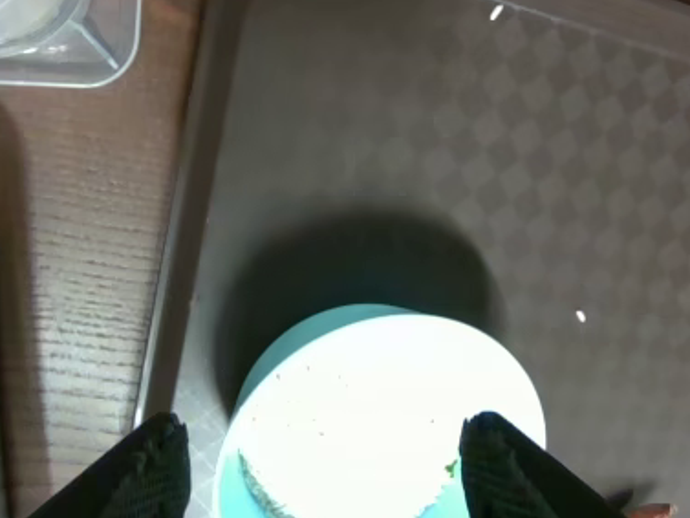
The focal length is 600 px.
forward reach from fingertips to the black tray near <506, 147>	161mm
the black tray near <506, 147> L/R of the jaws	right
